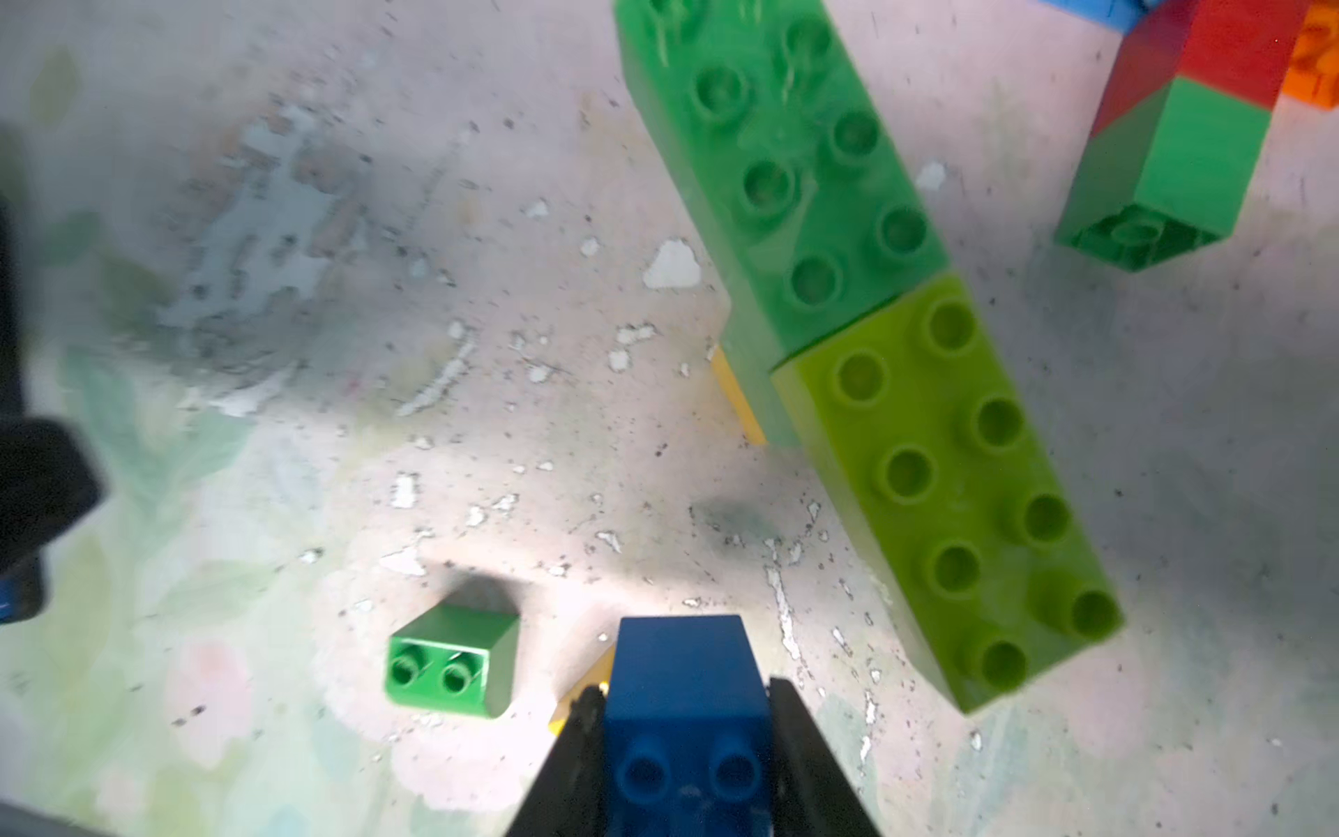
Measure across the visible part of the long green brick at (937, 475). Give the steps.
Real size ≈ 6.0 cm
Opposite edges: (861, 321), (1036, 673)
Apparent size = √((1036 - 861)² + (673 - 321)²) = 393 px
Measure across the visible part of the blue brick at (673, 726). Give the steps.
Real size ≈ 2.9 cm
Opposite edges: (604, 726), (770, 726)
Apparent size = 770 - 604 = 166 px
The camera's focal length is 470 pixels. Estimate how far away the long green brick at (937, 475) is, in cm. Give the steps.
Distance = focal length · real size / apparent size = 470 · 6.0 / 393 = 7.2 cm
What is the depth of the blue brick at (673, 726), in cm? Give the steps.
Distance = focal length · real size / apparent size = 470 · 2.9 / 166 = 8.2 cm
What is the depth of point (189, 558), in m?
0.177
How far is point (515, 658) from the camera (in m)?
0.172
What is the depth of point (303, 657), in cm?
17.6
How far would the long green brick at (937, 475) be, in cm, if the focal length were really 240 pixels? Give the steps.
Distance = focal length · real size / apparent size = 240 · 6.0 / 393 = 3.7 cm
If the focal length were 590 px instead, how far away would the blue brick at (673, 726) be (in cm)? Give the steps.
Distance = focal length · real size / apparent size = 590 · 2.9 / 166 = 10.3 cm
